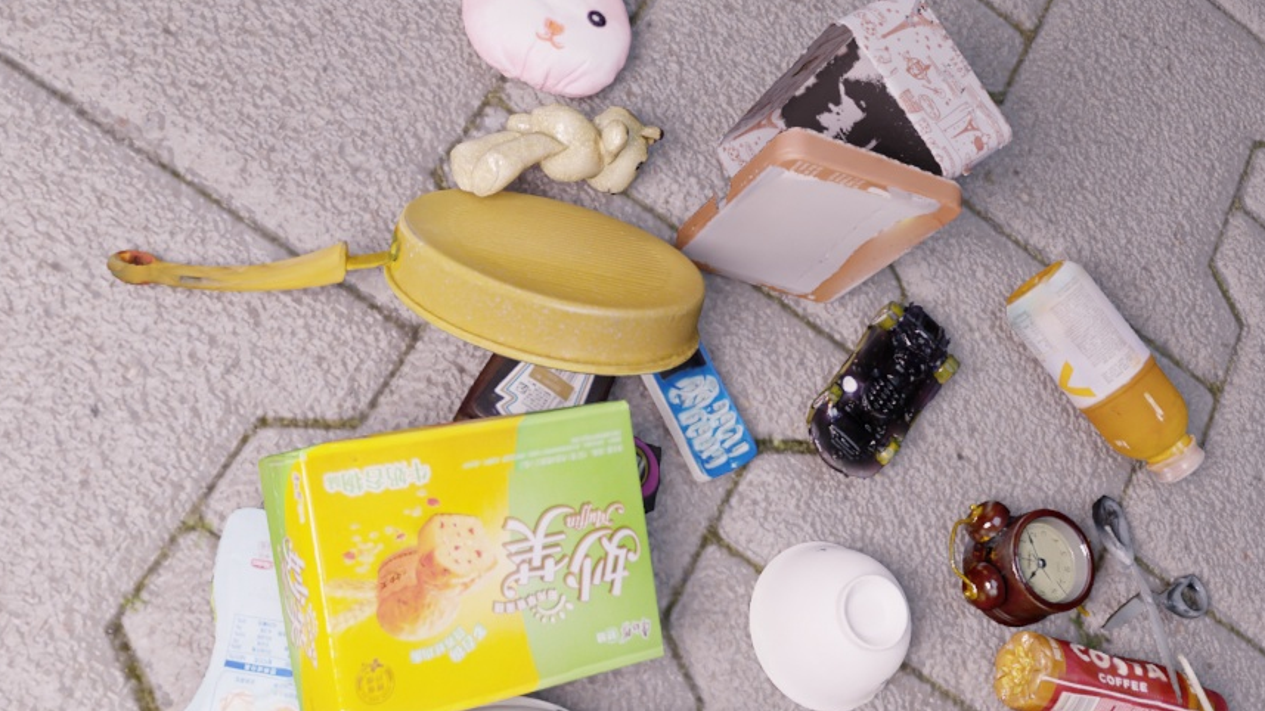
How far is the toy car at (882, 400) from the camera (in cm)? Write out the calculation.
Edges: (934, 319), (827, 464)
Real size parallel to the image plane ~ 12.9 cm
Size in pixels = sqrt((934 - 827)**2 + (464 - 319)**2) = 180 px
Focal length ~ 1350 px
Depth = focal length * real size / size in pixels = 1350 * 12.9 / 180 = 96.8 cm
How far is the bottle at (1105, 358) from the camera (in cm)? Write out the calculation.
Edges: (1030, 277), (1189, 473)
Real size parallel to the image plane ~ 19.4 cm
Size in pixels = sqrt((1189 - 1030)**2 + (473 - 277)**2) = 252 px
Depth = focal length * real size / size in pixels = 1350 * 19.4 / 252 = 103.9 cm
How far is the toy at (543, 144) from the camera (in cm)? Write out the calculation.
Edges: (453, 147), (658, 140)
Real size parallel to the image plane ~ 13.5 cm
Size in pixels = sqrt((658 - 453)**2 + (147 - 140)**2) = 205 px
Depth = focal length * real size / size in pixels = 1350 * 13.5 / 205 = 88.9 cm
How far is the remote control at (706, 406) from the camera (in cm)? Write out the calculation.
Edges: (675, 367), (730, 472)
Real size parallel to the image plane ~ 8.1 cm
Size in pixels = sqrt((730 - 675)**2 + (472 - 367)**2) = 119 px
Depth = focal length * real size / size in pixels = 1350 * 8.1 / 119 = 91.9 cm
